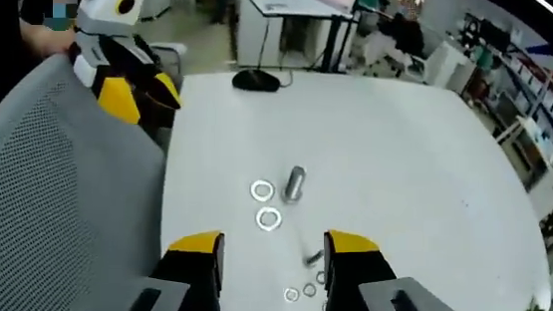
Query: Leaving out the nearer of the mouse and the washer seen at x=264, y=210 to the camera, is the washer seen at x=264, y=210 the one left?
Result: no
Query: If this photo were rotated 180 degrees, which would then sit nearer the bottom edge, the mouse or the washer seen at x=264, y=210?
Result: the mouse
